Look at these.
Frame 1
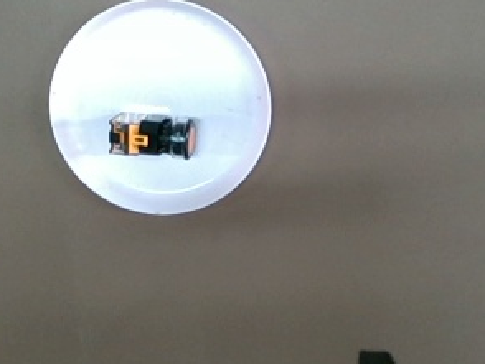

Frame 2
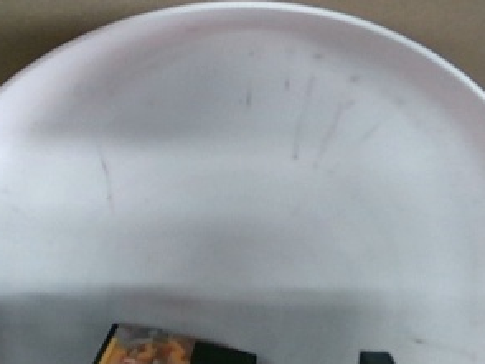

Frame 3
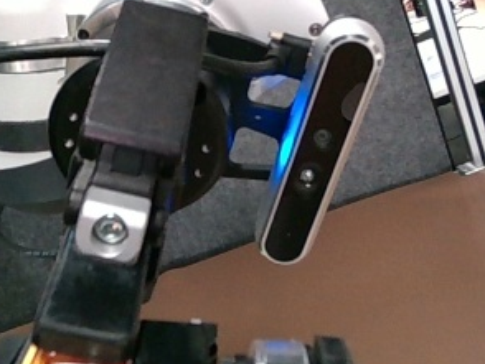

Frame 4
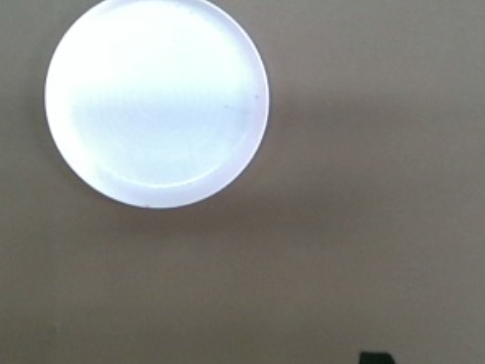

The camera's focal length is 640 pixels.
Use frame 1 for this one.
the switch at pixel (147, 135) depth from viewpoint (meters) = 0.514
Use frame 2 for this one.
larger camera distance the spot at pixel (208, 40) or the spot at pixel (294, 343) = spot at pixel (294, 343)
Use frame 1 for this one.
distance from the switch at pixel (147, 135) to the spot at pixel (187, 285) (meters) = 0.159
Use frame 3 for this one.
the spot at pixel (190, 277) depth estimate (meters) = 1.324
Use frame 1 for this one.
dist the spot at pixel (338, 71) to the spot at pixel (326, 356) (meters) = 0.272
